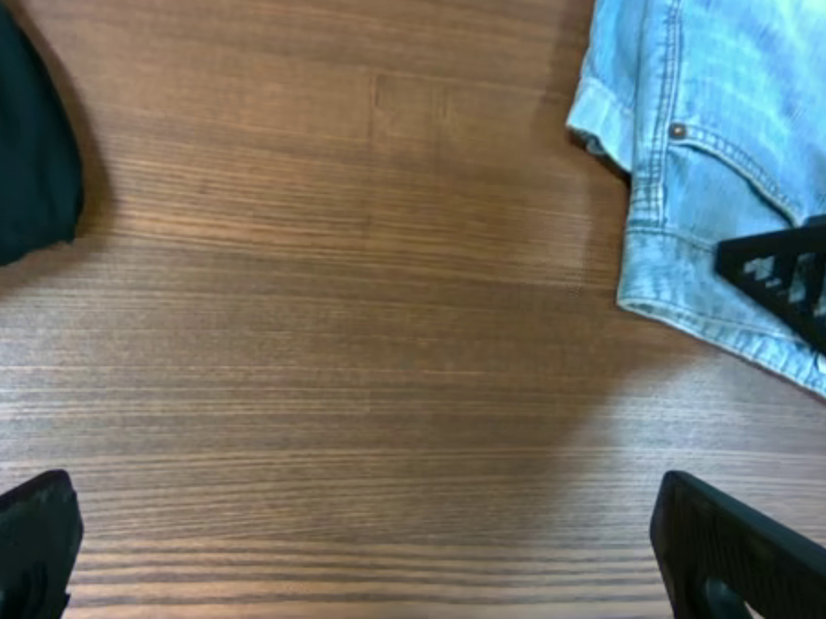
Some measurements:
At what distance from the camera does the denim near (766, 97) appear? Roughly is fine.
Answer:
34 centimetres
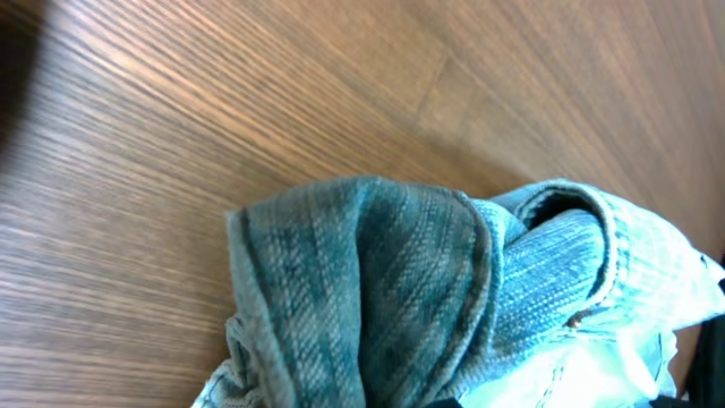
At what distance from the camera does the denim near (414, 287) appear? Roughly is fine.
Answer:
10 centimetres
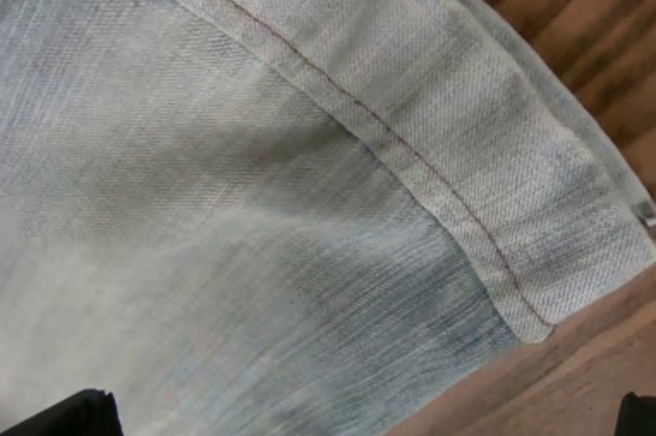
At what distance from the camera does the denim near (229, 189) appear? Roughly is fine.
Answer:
13 centimetres
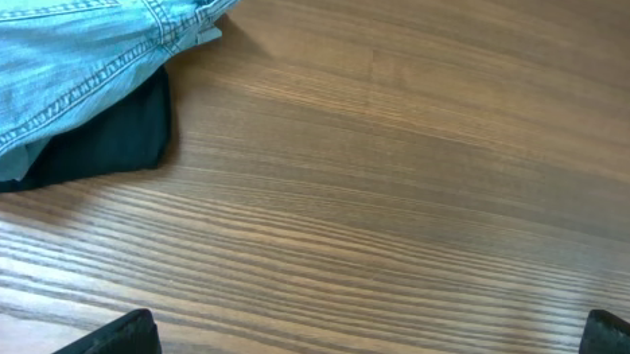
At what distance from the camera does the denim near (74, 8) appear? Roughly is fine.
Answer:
32 centimetres
